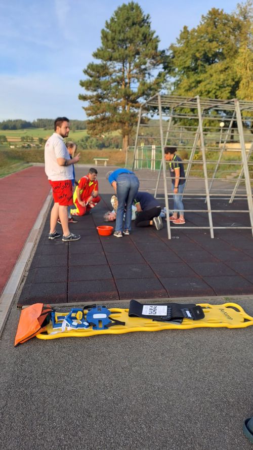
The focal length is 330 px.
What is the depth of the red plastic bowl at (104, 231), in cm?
603.5
